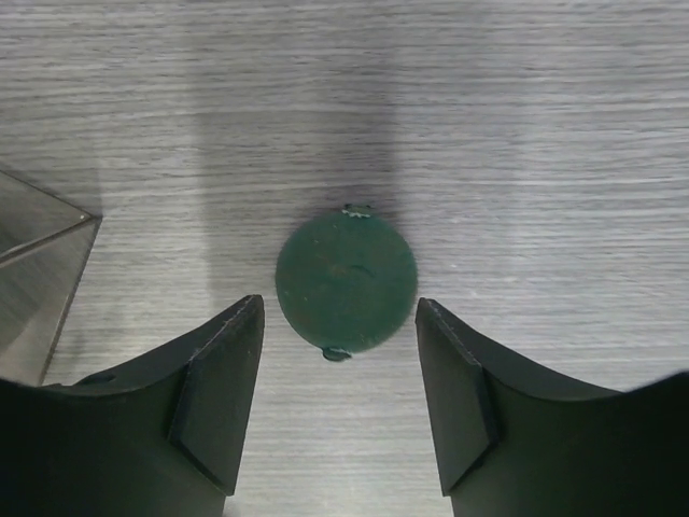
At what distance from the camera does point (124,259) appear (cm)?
Roughly 16.0 cm.

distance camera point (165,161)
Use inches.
Roughly 5.8 in.

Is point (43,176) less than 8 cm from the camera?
No.

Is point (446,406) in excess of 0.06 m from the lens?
Yes.

